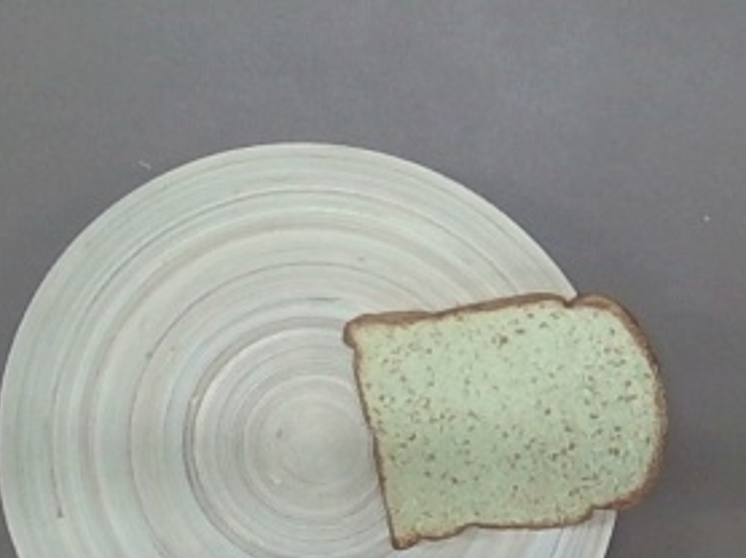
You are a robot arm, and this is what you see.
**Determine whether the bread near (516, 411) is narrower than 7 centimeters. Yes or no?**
no

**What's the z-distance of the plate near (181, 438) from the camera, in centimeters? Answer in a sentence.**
From the viewpoint of this photo, the plate near (181, 438) is 52.1 centimeters away.

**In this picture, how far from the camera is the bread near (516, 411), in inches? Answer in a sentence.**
The bread near (516, 411) sits 19.0 inches from the camera.

